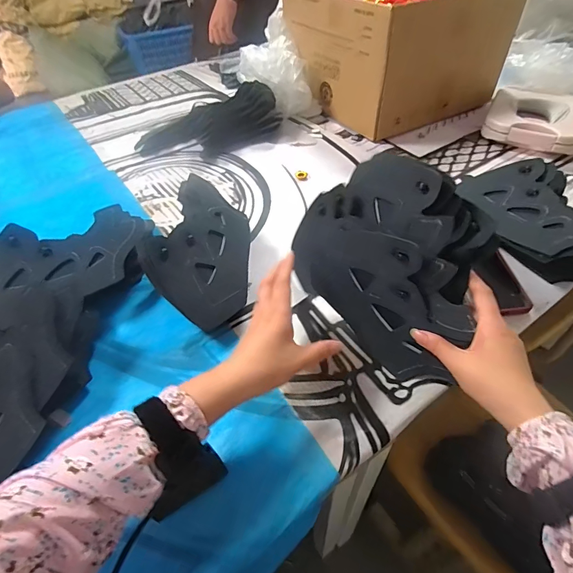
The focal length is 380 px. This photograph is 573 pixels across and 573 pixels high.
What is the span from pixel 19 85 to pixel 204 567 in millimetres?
2268

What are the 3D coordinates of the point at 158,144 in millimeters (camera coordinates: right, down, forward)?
(-252, -280, 739)

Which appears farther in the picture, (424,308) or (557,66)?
(557,66)

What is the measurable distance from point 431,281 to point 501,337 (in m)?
0.079

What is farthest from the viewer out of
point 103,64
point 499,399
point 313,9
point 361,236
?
point 103,64

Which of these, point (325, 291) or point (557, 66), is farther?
point (557, 66)

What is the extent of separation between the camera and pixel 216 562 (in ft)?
1.021

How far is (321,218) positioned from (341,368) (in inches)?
6.85

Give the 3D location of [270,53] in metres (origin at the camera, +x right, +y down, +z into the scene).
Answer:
(-0.030, -0.440, 0.708)

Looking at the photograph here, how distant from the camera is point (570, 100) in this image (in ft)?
2.285

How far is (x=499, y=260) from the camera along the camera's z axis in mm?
499

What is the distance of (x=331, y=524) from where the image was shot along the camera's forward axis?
0.873 metres

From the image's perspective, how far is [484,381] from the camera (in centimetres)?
33.9

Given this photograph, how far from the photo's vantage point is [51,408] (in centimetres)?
38.7

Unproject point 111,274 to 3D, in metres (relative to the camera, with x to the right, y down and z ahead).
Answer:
(-0.215, -0.015, 0.461)

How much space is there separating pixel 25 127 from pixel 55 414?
666mm

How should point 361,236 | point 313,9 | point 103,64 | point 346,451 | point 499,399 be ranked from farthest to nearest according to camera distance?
point 103,64 > point 313,9 > point 361,236 > point 346,451 > point 499,399

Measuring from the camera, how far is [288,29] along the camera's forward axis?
2.449 feet

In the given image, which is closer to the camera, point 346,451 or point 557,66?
point 346,451

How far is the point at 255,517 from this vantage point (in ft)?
1.081

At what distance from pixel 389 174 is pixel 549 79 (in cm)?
60.4

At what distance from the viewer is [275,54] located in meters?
0.701

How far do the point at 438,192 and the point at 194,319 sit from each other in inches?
11.50
